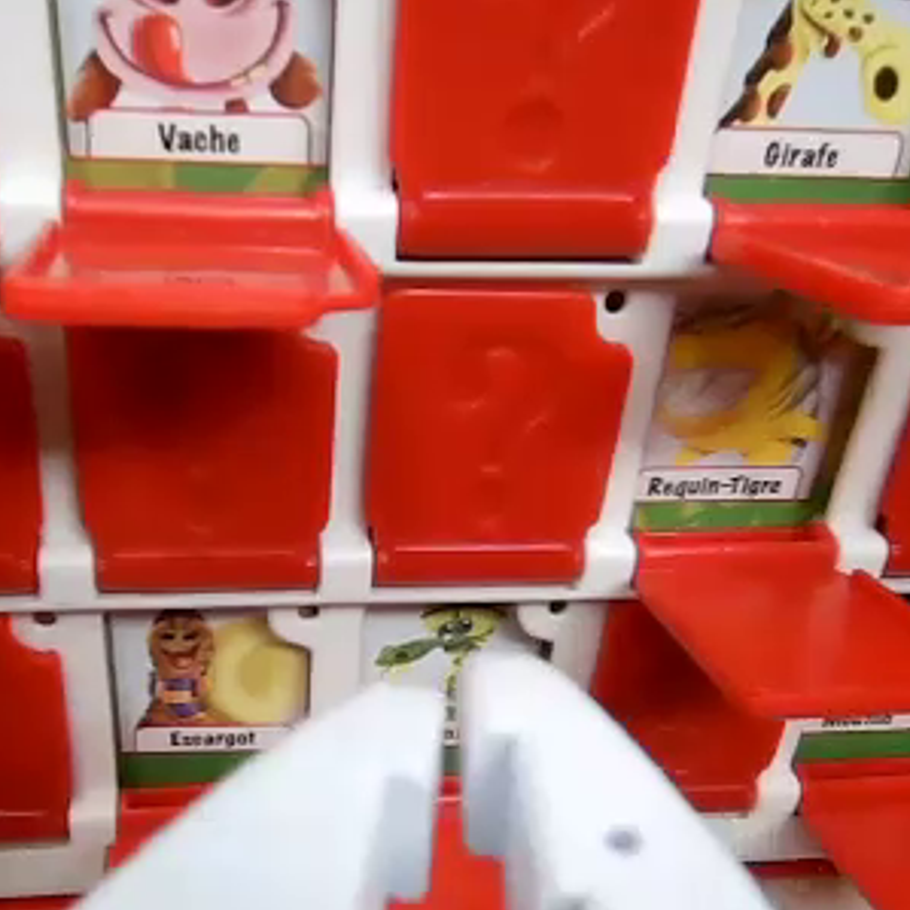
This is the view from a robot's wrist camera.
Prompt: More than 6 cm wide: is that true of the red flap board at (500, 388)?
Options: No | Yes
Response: No

